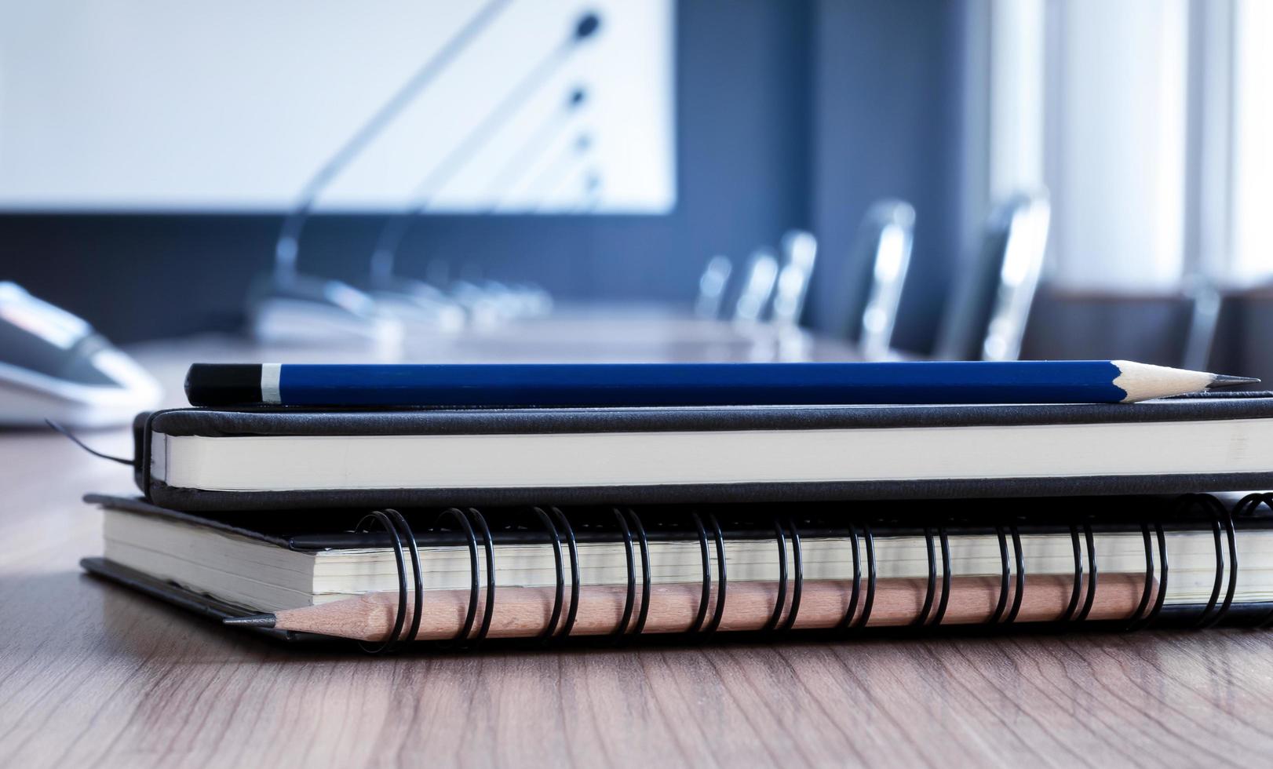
Question: How much is the distance from the black metal spiral binding at (794, 570) to the wooden pencil shaft at (683, 605)?
a: 0.02 metres
b: 0.04 metres
Answer: a: 0.02 metres

Question: Estimate how far from the lens the wooden pencil shaft at (683, 605) is.
a: 0.17 metres
b: 0.32 metres
Answer: b: 0.32 metres

Question: Estimate how far from the lens the blue pencil at (698, 384) is.
a: 0.32 metres
b: 0.07 metres
c: 0.15 metres
d: 0.68 metres
Answer: a: 0.32 metres

Question: I want to know how far the black metal spiral binding at (794, 570) is from the camera.
a: 0.32 metres
b: 0.51 metres
Answer: a: 0.32 metres

Question: What's the depth to the spot at pixel (820, 431)?
a: 0.31 metres
b: 0.22 metres
c: 0.15 metres
d: 0.45 metres
Answer: a: 0.31 metres

Question: does the spot at pixel (757, 603) sit further than 0.6 metres away from the lens
a: No
b: Yes
Answer: a: No

